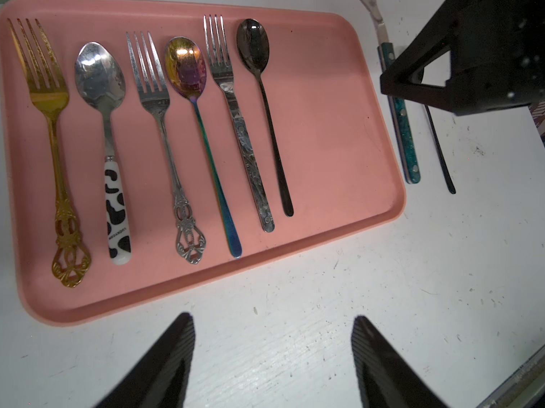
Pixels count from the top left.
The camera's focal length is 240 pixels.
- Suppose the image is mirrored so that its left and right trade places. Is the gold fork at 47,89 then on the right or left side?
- Right.
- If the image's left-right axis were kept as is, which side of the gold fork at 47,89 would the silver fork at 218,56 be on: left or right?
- Right.
